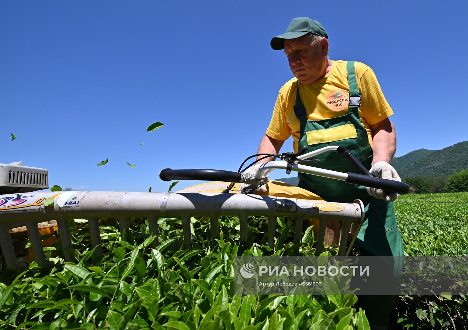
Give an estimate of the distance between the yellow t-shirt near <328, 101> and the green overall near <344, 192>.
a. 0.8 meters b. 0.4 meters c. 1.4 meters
b.

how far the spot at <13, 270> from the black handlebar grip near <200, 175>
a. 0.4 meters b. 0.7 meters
b.

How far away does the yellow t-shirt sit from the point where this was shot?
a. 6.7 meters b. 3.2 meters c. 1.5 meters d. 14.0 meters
c.

